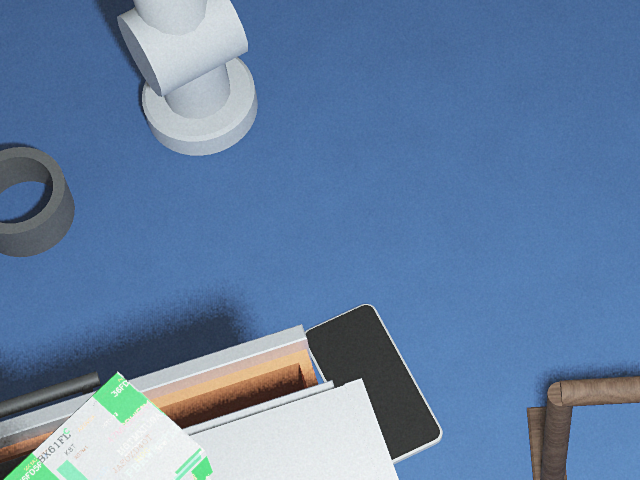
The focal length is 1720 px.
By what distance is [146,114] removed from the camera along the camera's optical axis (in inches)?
68.41

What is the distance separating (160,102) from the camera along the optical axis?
173.9 centimetres

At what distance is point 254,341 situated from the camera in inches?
46.68

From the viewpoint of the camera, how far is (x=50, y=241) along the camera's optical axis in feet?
5.575

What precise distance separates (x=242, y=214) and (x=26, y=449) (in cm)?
57.0

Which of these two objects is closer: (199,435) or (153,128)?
(199,435)

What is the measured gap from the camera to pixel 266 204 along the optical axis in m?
1.712

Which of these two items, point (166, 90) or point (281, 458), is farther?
point (166, 90)

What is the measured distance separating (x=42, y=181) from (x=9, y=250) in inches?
3.44

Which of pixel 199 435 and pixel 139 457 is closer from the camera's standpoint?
pixel 139 457

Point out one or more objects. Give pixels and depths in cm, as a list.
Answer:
- phone (382, 374): 160.4 cm

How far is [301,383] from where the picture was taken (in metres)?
1.224

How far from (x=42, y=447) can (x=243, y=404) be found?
42.4 centimetres

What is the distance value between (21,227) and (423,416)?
1.415 feet

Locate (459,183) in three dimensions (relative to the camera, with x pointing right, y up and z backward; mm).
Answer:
(139, 56, -1706)

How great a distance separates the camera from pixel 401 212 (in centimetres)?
169.5

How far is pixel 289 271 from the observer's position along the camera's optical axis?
167.4 centimetres

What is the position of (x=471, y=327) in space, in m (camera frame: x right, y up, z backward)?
(0.144, -0.083, -1.629)
